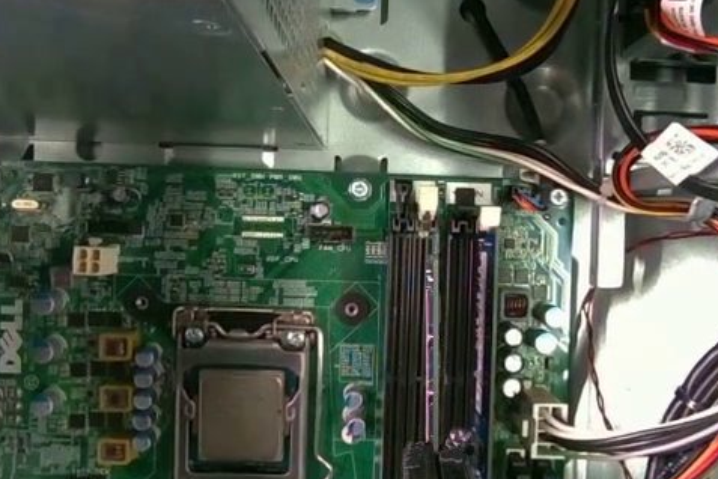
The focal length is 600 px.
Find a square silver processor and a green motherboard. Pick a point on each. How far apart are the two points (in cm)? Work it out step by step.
Square silver processor: at (243, 413), depth ≈ 20.9 cm
Green motherboard: at (268, 241), depth ≈ 21.5 cm
Gap in the image plane ≈ 6.1 cm
Depth gap = 21.5 − 20.9 = 0.6 cm
Straight-line distance = √(gap in the image plane² + depth gap²) = √(6.1² + 0.6²) = 6.1 cm
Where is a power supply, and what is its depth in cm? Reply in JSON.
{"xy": [71, 44], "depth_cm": 9.8}
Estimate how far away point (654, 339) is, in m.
0.236
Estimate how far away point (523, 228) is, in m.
0.219
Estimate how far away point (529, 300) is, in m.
0.213
